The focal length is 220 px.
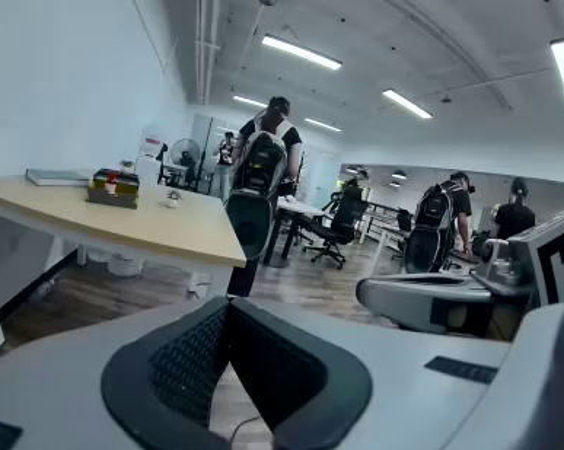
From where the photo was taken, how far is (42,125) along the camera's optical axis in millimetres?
613

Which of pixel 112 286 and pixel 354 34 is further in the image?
pixel 354 34

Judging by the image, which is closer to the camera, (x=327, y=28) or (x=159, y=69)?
(x=159, y=69)

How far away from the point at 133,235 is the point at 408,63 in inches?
199.66

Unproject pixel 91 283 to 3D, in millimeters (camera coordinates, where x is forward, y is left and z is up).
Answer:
(1192, 1304, -476)

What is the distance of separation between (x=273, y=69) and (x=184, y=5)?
290.4cm

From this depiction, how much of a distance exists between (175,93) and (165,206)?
396.8 centimetres

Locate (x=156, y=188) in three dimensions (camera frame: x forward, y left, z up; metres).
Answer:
(1.211, 0.777, 0.214)

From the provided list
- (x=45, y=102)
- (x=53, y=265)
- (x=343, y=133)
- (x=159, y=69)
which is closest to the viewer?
(x=45, y=102)

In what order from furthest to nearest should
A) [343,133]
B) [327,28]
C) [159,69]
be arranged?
[343,133] → [327,28] → [159,69]

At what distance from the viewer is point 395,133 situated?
5.82 m

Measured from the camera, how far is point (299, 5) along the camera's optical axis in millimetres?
2444

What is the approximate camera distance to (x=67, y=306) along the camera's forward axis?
0.91 metres

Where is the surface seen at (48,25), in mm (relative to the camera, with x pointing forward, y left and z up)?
(367, 992, 868)

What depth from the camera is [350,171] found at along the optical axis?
19.026 feet

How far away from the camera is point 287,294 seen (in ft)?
7.14

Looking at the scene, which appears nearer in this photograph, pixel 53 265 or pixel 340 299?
pixel 53 265

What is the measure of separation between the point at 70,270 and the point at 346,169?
5.93m

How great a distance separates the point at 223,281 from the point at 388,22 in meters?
4.13

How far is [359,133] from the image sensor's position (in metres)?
5.89

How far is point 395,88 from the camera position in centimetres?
440.7

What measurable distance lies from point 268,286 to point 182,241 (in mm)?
1722

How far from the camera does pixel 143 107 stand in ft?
6.73
